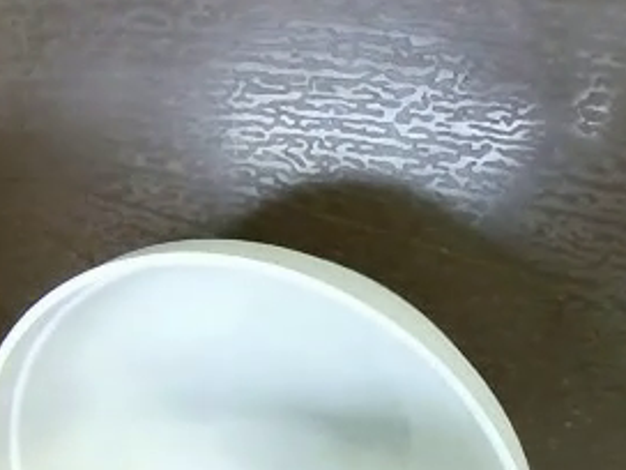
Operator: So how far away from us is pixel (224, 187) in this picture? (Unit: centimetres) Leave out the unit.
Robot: 18.7
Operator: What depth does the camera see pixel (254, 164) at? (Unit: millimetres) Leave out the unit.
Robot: 183
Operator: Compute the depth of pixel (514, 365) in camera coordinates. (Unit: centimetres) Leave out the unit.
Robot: 17.8
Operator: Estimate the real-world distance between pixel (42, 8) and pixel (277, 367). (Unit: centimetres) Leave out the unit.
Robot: 10.2
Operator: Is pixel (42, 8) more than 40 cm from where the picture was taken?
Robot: No
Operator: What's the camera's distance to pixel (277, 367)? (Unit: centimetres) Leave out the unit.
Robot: 17.1
